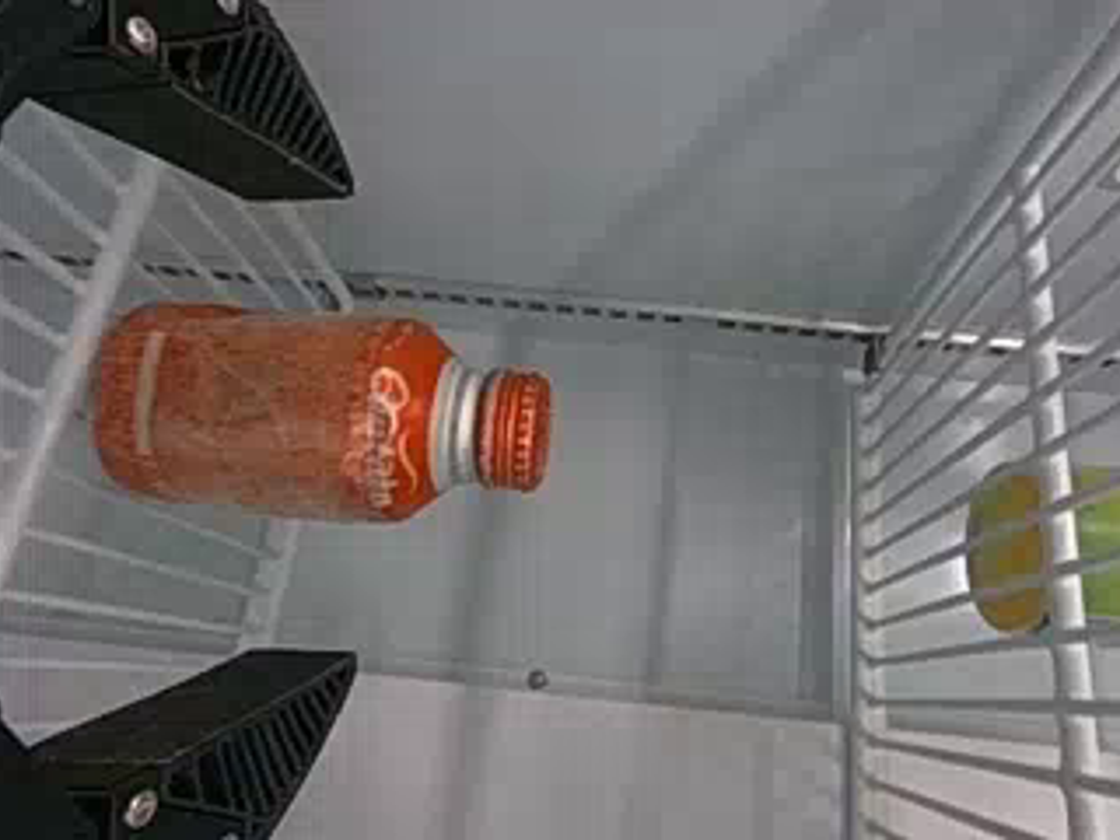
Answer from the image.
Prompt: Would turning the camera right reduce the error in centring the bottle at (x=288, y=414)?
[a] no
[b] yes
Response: a

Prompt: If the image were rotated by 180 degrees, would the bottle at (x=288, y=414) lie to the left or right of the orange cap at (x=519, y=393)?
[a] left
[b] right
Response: b

